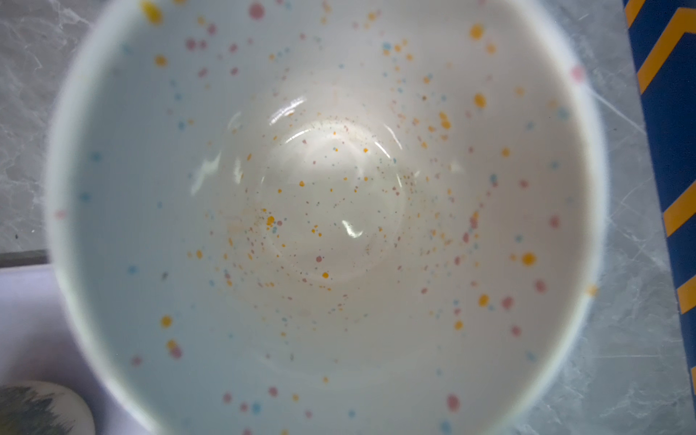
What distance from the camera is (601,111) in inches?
9.81

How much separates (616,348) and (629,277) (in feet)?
0.210

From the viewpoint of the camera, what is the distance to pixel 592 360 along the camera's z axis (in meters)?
0.226

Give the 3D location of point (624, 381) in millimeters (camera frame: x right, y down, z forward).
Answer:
(265, 147, 227)

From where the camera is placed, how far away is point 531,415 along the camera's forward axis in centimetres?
21.8

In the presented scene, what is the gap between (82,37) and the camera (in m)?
0.214

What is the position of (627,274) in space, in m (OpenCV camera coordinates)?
(0.278, 0.056, 0.236)

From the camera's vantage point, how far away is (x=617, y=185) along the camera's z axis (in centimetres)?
24.4

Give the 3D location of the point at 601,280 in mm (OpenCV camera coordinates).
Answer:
(250, 61, 234)

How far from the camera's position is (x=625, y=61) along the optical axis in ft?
0.842

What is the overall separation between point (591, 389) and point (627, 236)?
14.0 cm

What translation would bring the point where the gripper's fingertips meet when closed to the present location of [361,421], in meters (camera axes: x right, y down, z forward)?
(0.004, -0.003, -0.036)

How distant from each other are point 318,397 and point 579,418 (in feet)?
0.981

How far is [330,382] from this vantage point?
0.069 metres

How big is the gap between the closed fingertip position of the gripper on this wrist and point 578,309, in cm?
7.3

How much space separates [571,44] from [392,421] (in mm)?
366

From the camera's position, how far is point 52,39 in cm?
21.2

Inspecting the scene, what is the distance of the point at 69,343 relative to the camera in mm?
190
